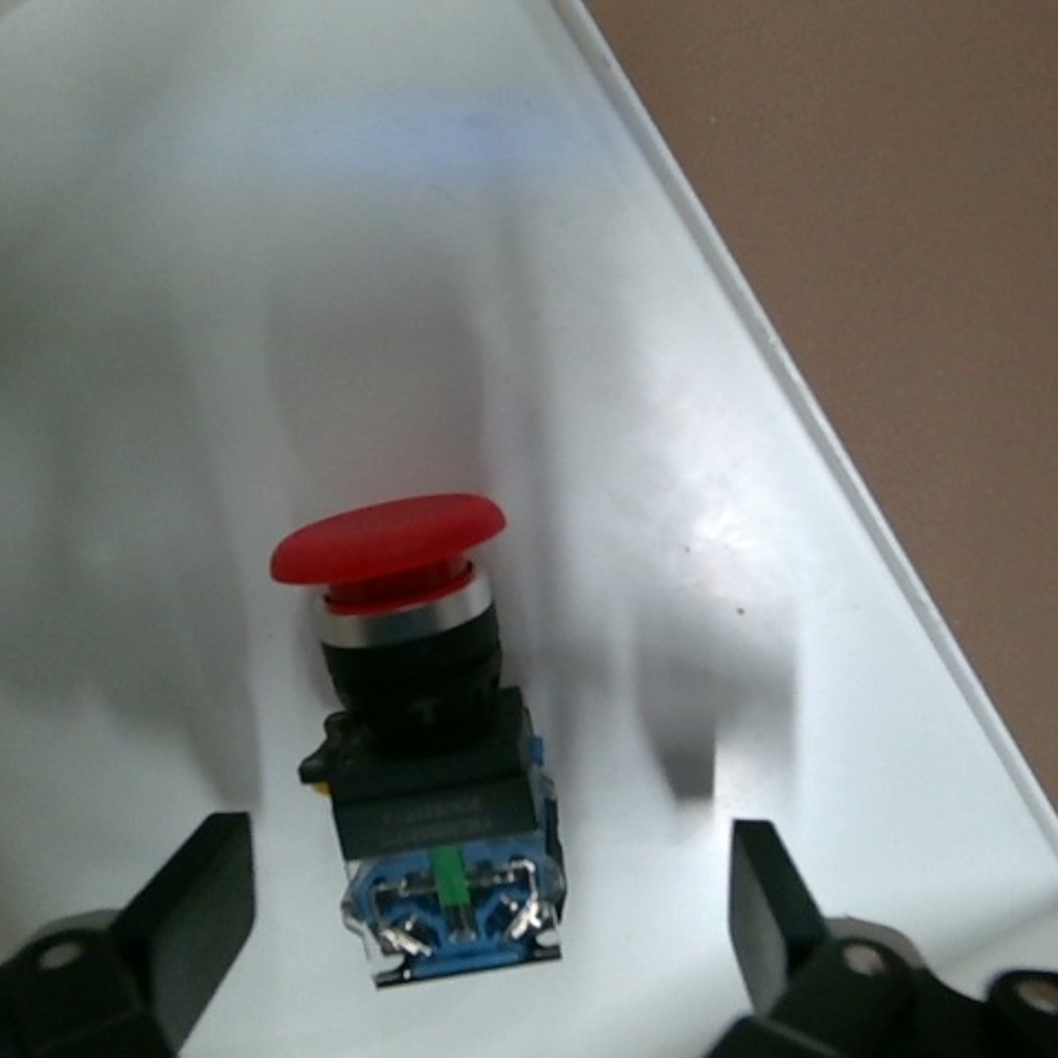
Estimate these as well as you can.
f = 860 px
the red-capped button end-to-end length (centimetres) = 4
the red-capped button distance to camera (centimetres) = 13
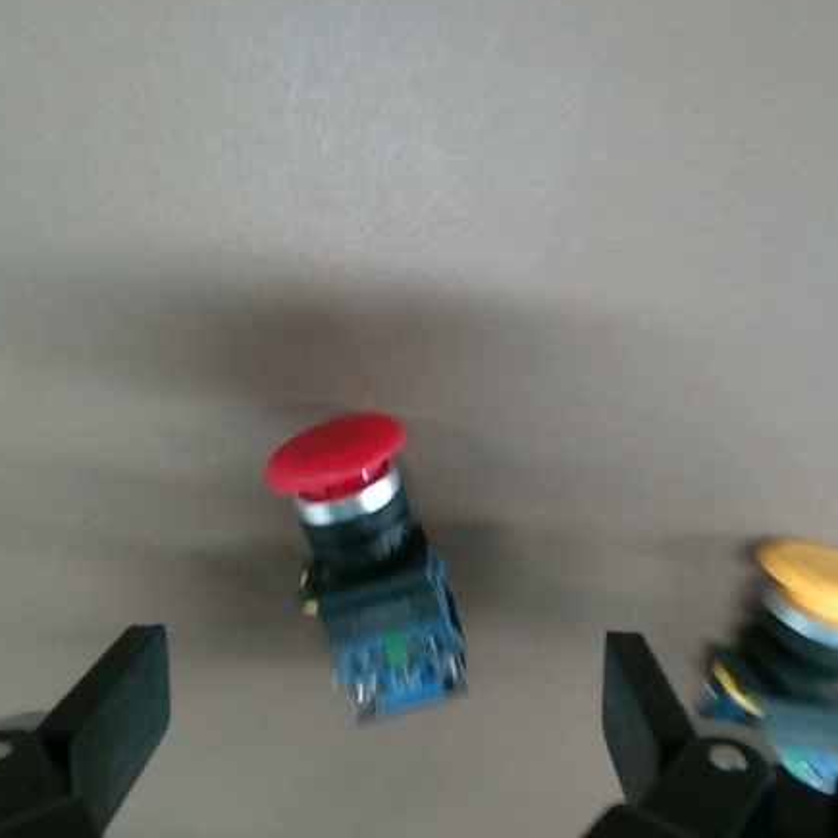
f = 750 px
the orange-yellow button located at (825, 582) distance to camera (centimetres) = 22
